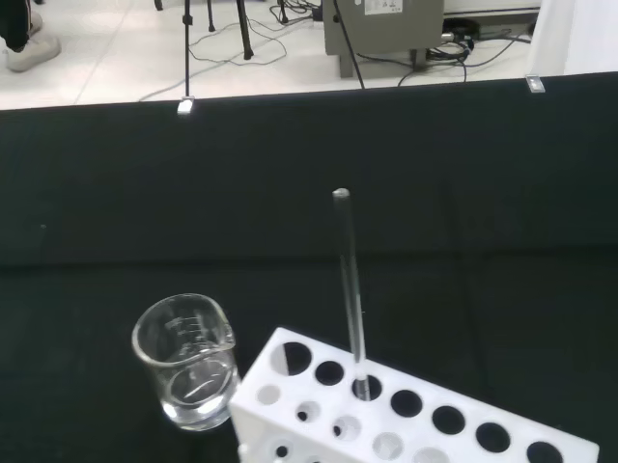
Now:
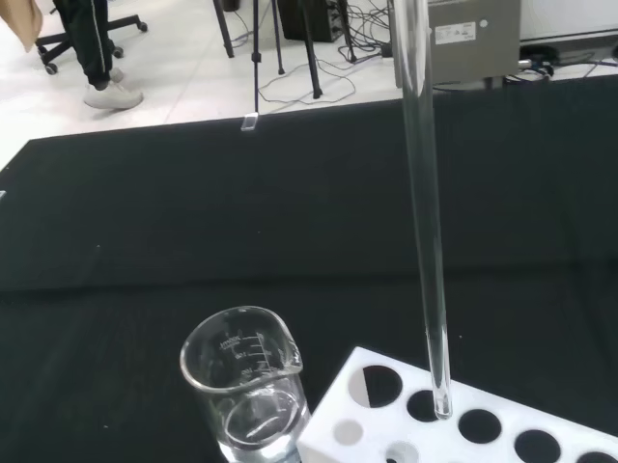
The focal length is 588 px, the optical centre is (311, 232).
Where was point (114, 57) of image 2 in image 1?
[34, 3]
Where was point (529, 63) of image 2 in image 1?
[451, 36]
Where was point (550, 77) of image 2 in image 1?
[470, 52]
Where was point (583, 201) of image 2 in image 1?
[470, 197]
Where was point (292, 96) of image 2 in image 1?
[222, 56]
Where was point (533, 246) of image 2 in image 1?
[427, 236]
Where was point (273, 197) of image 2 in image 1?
[208, 182]
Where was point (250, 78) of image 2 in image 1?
[180, 36]
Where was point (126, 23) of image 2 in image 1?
out of view
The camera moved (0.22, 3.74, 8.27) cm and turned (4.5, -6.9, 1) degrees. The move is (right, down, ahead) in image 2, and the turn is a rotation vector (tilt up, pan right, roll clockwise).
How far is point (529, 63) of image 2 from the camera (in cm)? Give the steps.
In image 1: (451, 36)
Lens distortion: small
Corrected for the turn = (451, 36) rotated by (-4.5, 6.9, -1) degrees = (521, 77)
Shift in y = 77 - 63 = 14 px
Pixels from centre = 77 - 232 = -155 px
Depth = (focal length · move down - pixels from centre · move ahead) / shift = (588 · 3.74 - (-155) · 8.27) / 14 = (2199.12 - (-1281.85)) / 14 = 3480.97 / 14 = 248.6 cm
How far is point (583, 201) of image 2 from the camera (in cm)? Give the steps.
In image 1: (470, 197)
Lens distortion: small
Corrected for the turn = (470, 197) rotated by (-4.5, 6.9, -1) degrees = (548, 239)
Shift in y = 239 - 201 = 38 px
Pixels from centre = 239 - 232 = 7 px
Depth = (focal length · move down - pixels from centre · move ahead) / shift = (588 · 3.74 - 7 · 8.27) / 38 = (2199.12 - 57.89) / 38 = 2141.23 / 38 = 56.3 cm
